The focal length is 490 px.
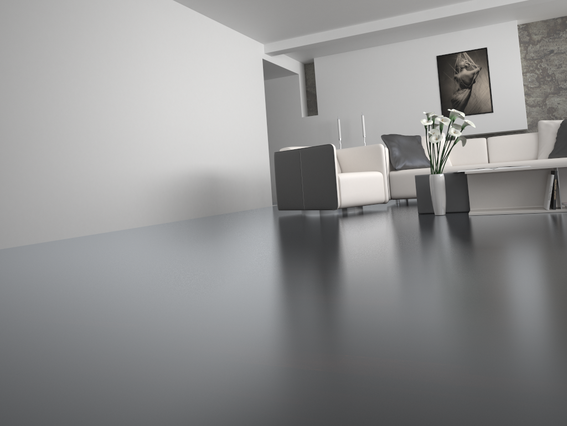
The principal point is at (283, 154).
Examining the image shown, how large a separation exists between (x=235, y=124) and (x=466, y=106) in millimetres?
3615

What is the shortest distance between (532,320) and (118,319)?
3.23ft

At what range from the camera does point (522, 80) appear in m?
7.21

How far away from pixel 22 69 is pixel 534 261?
370cm

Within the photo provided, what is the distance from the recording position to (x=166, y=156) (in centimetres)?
522

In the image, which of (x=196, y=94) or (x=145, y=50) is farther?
(x=196, y=94)

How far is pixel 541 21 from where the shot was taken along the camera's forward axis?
736cm

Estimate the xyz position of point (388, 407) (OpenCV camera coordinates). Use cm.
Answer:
(15, 35, 68)

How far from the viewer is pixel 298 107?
876cm

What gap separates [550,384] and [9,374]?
36.6 inches

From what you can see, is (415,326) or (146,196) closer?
(415,326)

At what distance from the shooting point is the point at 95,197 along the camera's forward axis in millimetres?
4297

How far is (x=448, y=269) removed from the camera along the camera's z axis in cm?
160

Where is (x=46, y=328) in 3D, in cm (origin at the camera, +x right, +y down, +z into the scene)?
(-60, 44, 123)

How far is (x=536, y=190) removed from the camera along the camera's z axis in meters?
3.58

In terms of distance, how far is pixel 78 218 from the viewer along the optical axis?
4.12 meters

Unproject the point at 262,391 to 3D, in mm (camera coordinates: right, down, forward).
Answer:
(-32, 369, 761)

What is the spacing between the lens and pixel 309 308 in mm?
1238

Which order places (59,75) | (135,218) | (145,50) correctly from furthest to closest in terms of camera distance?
(145,50) → (135,218) → (59,75)

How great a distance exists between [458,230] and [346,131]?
575cm

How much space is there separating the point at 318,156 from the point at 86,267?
2716 millimetres

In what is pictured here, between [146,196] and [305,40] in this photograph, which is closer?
[146,196]

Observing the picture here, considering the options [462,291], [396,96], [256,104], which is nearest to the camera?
[462,291]
